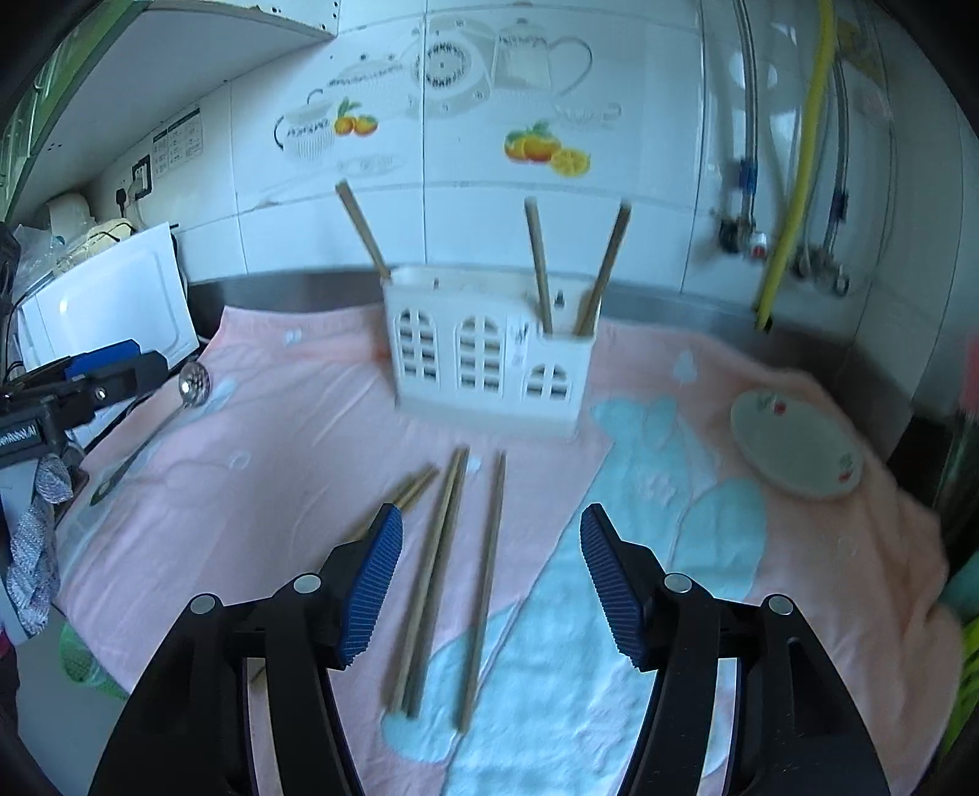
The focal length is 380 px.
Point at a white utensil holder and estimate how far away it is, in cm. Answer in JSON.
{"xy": [474, 357], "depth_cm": 33.1}
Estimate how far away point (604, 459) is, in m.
0.345
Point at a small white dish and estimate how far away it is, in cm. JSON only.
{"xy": [796, 446], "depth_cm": 33.3}
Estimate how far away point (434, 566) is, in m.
0.250
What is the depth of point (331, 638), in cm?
6.1
